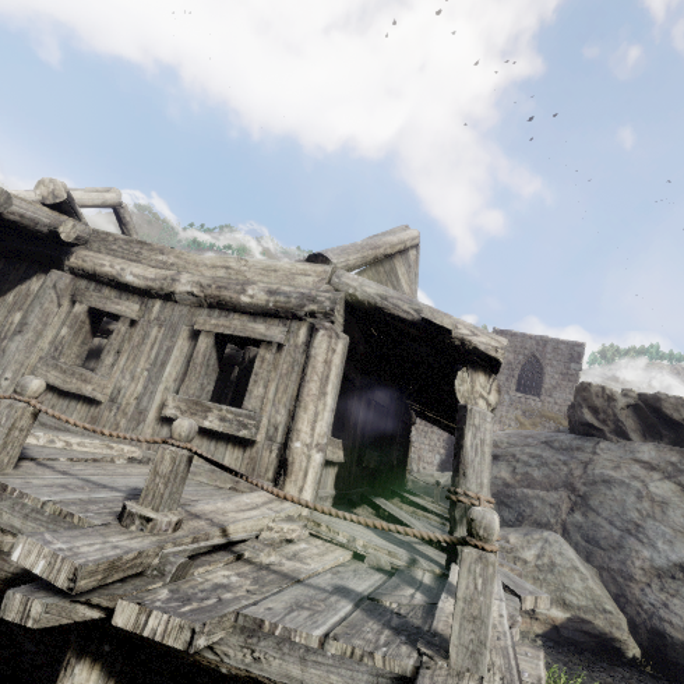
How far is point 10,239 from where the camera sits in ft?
25.7

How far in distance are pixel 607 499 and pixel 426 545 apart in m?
9.65

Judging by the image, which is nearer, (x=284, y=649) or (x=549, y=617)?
(x=284, y=649)

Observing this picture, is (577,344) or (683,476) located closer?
(683,476)

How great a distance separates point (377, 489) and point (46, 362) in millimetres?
6351

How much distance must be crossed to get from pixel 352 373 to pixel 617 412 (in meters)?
12.0

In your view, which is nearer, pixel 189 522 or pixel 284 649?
pixel 284 649

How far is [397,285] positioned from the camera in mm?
9932

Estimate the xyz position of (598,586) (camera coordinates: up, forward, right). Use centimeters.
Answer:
(-602, 1068, 631)

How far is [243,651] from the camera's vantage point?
8.31 feet

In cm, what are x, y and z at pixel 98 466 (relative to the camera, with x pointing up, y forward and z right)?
(-128, 476, -249)

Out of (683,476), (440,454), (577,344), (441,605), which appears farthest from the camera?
(440,454)

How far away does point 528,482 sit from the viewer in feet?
50.1

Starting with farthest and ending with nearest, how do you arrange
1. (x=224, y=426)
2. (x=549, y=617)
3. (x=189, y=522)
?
(x=549, y=617)
(x=224, y=426)
(x=189, y=522)

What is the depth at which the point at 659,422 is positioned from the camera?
14.0m

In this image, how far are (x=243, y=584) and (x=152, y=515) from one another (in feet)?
2.54

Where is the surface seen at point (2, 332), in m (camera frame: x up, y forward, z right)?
(0.14, 7.22, -5.23)

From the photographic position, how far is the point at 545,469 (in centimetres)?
1519

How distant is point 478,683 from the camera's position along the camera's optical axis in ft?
7.09

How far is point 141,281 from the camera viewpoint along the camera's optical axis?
267 inches

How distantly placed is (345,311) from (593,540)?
439 inches

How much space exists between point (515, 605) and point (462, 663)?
2599 millimetres

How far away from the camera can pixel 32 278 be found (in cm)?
753
